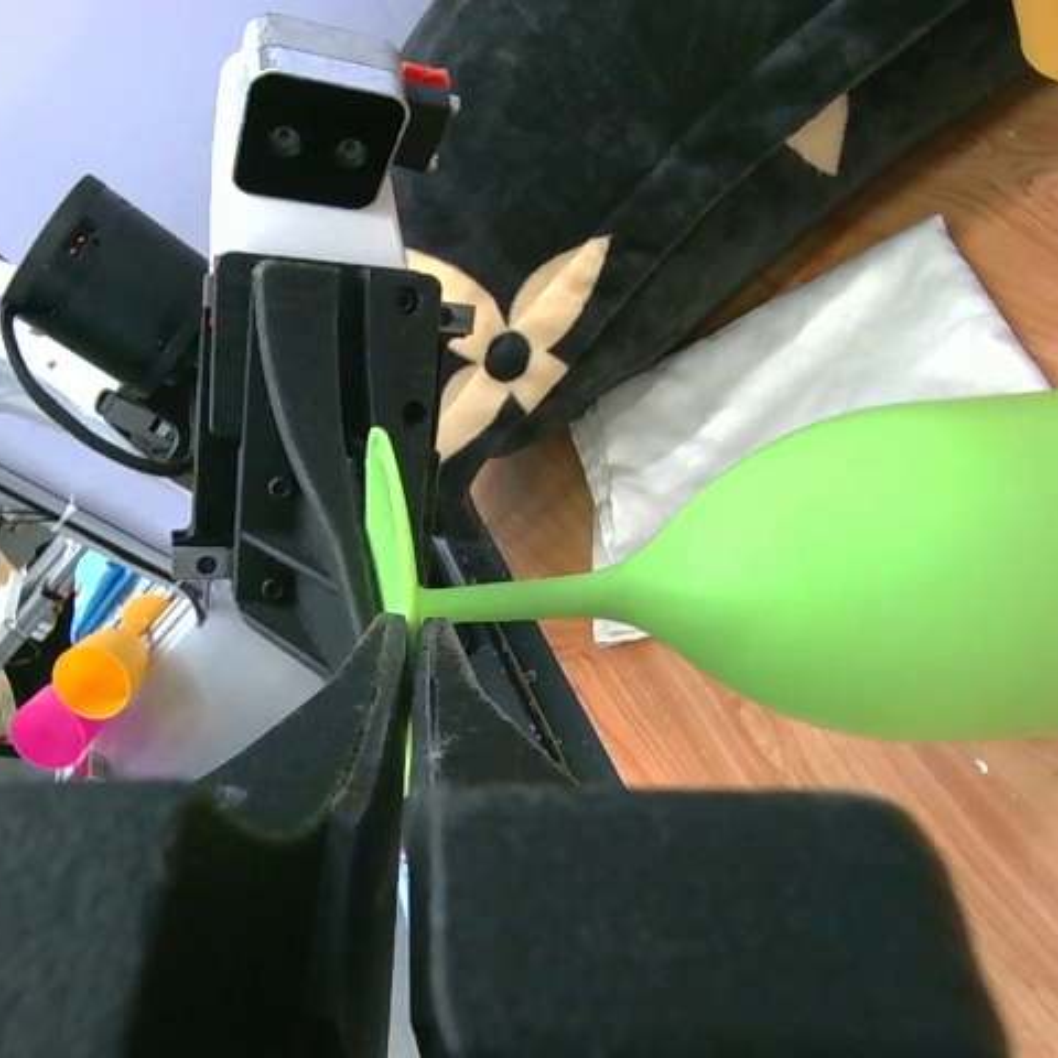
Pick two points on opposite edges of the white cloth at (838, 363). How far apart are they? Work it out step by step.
Actual size: about 23.3 cm
Edge pixels: (585, 466), (990, 302)
Size in the image = sqrt((990 - 585)^2 + (466 - 302)^2) = 437 px
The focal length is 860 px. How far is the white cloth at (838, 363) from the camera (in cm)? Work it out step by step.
Depth = focal length * actual size / size in the image = 860 * 23.3 / 437 = 45.9 cm
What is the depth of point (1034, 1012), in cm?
28.7
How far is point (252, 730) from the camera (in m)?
0.739
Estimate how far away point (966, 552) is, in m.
0.165
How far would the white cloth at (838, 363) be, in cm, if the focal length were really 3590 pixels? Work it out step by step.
Depth = focal length * actual size / size in the image = 3590 * 23.3 / 437 = 191.4 cm
